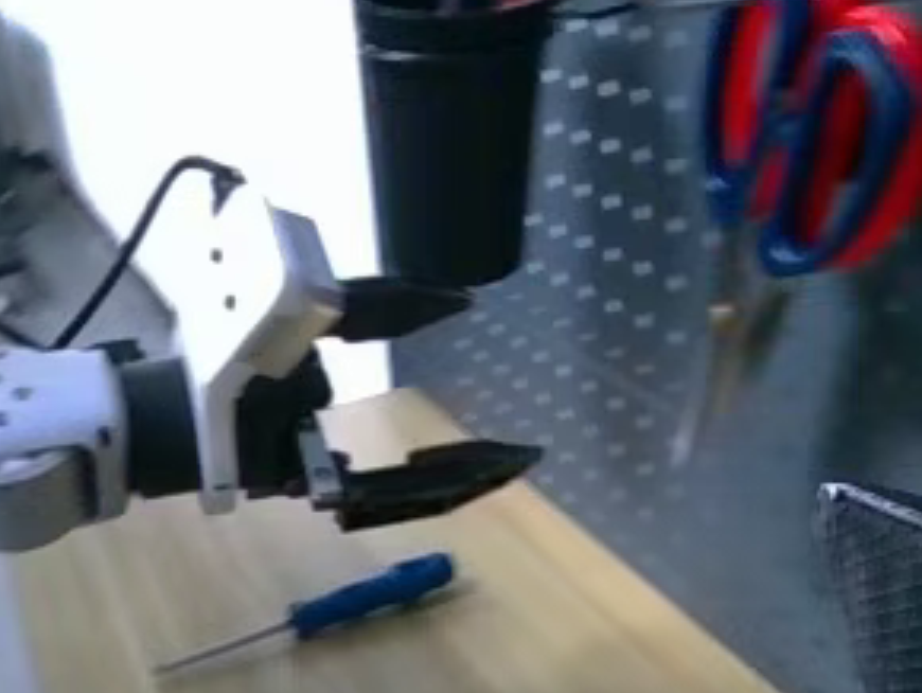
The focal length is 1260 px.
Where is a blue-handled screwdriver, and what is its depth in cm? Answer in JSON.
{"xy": [408, 583], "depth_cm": 61.4}
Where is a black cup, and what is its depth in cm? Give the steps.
Pixel: (449, 81)
Edge pixels: (370, 127), (532, 127)
Apparent span = 532 - 370 = 162 px
Physical span ~ 6.7 cm
Depth = focal length * physical span / apparent span = 1260 * 6.7 / 162 = 52.1 cm
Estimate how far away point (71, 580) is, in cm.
67.1
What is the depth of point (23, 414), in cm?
40.4
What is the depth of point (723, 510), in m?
0.513
